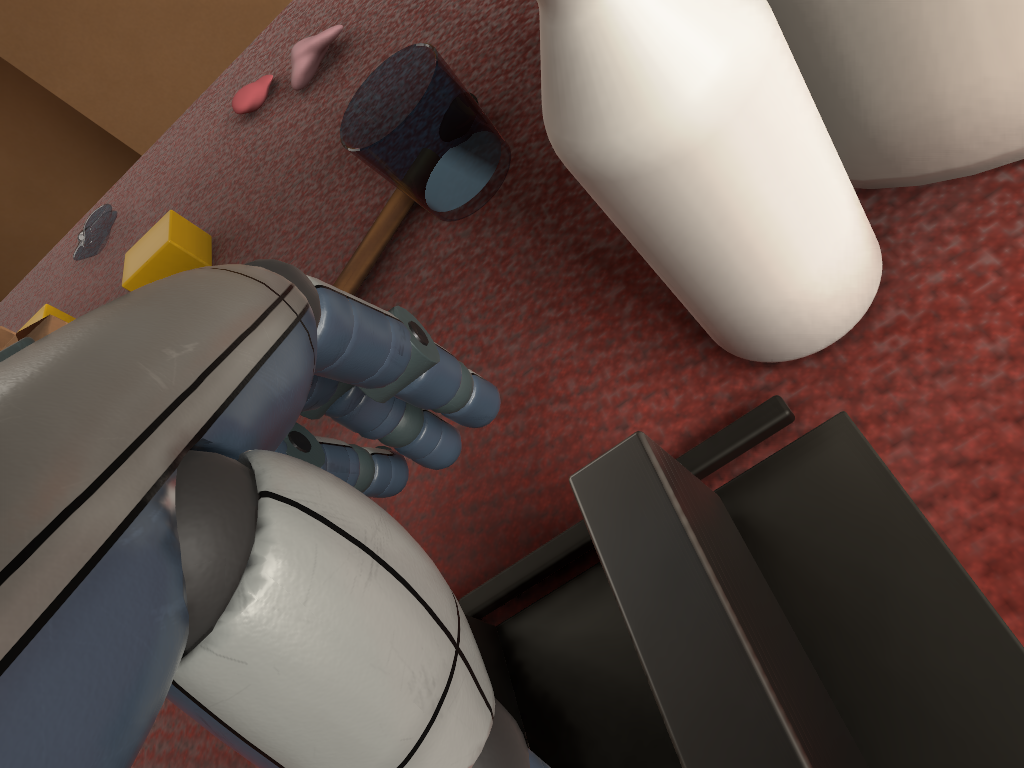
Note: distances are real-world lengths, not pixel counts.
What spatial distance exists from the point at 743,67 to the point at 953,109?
0.331ft

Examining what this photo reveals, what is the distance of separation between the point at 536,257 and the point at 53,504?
340 mm

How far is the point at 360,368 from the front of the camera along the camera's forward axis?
0.151 meters

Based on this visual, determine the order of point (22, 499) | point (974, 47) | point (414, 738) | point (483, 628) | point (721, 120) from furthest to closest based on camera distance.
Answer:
point (483, 628), point (974, 47), point (721, 120), point (414, 738), point (22, 499)

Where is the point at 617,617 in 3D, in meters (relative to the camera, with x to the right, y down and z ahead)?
(0.038, 0.083, 0.277)

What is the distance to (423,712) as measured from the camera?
0.086 m

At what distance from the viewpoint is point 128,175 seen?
87.5 cm

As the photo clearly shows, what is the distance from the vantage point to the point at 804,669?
0.216 m

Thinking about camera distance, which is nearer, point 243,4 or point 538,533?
point 538,533

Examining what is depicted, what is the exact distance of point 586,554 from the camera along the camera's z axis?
29.7 centimetres

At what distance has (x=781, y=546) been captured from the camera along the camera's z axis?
254 mm

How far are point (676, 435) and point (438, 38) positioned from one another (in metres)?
0.400

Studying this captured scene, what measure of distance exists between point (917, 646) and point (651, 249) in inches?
5.40

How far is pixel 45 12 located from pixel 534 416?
1.540 meters

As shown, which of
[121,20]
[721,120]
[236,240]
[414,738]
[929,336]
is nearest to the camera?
[414,738]

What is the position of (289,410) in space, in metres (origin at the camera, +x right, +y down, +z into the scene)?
(-0.030, 0.004, 0.106)

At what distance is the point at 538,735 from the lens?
0.275 meters

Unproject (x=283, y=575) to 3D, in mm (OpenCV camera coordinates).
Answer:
(-23, 19, 78)

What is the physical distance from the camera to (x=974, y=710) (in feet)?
0.672

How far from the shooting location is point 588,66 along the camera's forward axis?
0.632ft

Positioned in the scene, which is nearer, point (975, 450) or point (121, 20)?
point (975, 450)

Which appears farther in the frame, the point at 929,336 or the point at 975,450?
the point at 929,336

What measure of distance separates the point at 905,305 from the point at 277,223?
460 mm
